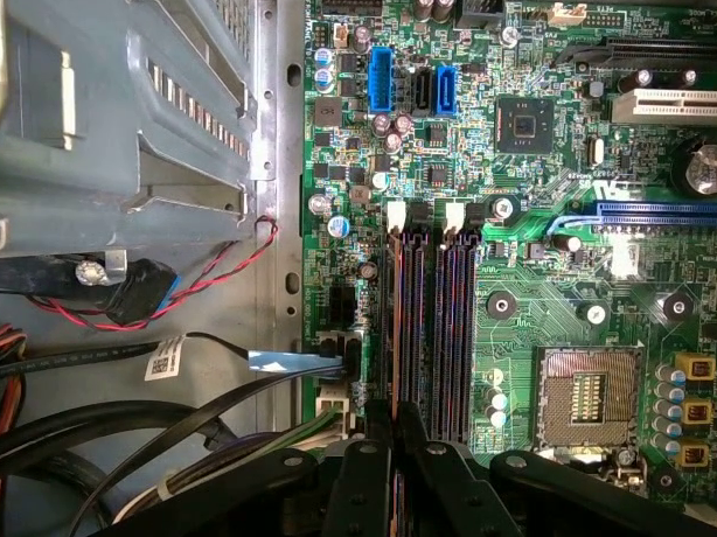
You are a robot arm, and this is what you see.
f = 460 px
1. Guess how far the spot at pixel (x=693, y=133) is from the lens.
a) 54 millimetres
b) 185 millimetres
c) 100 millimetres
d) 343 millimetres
b
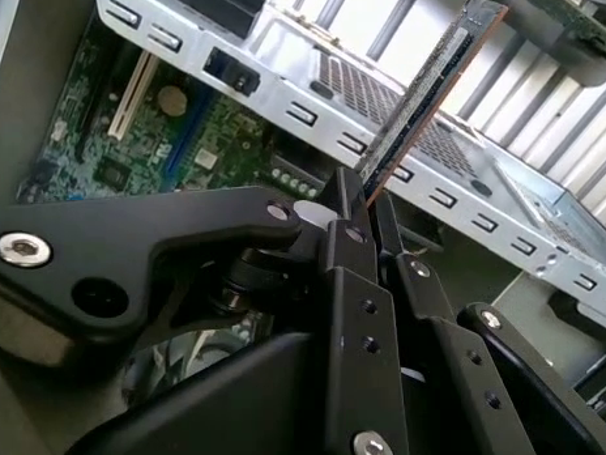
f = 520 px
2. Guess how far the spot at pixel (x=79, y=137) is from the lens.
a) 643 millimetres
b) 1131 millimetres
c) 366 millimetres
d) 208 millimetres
c
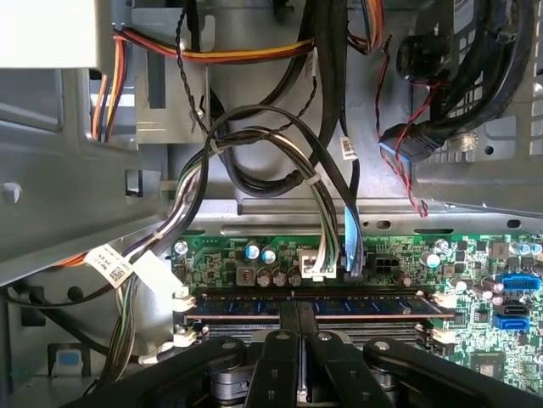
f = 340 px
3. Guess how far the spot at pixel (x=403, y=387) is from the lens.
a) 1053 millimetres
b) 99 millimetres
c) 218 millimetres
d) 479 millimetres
b
